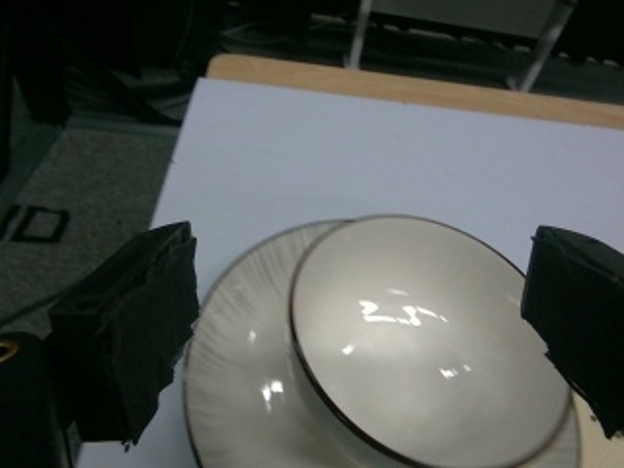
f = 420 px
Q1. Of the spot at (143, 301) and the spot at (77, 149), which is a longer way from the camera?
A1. The spot at (77, 149)

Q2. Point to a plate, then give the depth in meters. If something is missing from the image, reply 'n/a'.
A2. (234, 375), 0.203 meters

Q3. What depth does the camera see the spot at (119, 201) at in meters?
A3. 1.135 meters

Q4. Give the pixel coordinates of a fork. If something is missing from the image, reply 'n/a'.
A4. n/a

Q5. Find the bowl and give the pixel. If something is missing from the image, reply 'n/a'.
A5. (426, 330)

